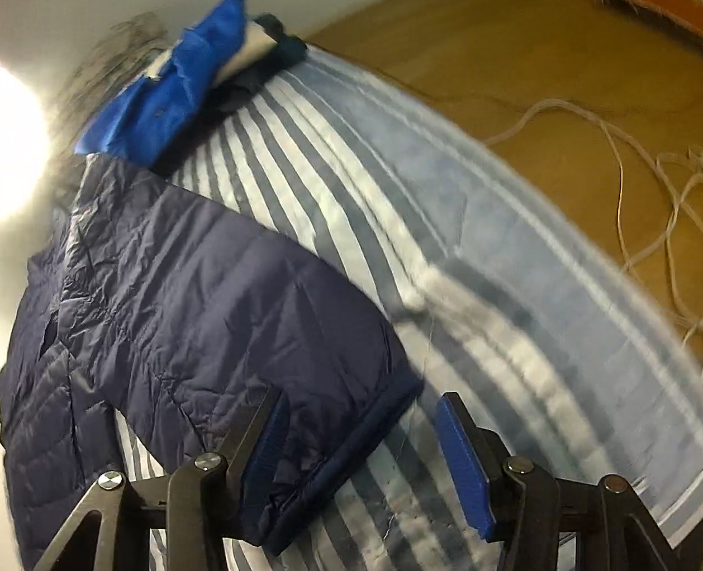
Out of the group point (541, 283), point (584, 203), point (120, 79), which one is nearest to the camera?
point (541, 283)

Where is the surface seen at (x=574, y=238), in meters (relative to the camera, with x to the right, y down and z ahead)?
(0.114, -0.025, 0.150)

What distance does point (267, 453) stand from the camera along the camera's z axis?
8.7 centimetres

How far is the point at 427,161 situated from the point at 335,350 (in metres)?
0.133

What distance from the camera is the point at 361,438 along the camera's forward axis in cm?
14.2

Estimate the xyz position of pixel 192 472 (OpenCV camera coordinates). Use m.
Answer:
(-0.038, 0.043, 0.066)

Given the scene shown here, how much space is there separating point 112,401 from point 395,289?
0.775 feet

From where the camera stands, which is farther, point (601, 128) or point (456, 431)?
point (601, 128)

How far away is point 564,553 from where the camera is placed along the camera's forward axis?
0.085 meters

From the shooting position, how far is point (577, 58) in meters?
0.644

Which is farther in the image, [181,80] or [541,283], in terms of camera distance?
[181,80]

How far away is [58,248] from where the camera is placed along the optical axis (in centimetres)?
48.7

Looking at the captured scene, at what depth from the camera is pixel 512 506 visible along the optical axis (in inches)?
2.41

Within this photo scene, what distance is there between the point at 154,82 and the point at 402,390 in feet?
1.578

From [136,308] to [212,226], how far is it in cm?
9.1

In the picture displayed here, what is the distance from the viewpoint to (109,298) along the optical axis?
265 mm

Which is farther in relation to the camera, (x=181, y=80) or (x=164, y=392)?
(x=181, y=80)

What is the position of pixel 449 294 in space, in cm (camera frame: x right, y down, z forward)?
(4.2, 0.4, 14.5)

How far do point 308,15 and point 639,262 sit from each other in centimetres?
163.3

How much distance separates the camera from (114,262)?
28.5 centimetres

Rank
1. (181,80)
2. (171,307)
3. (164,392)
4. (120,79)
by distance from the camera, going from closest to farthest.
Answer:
1. (164,392)
2. (171,307)
3. (181,80)
4. (120,79)

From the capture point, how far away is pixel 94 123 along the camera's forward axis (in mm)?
400

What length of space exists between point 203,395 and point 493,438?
0.146 metres
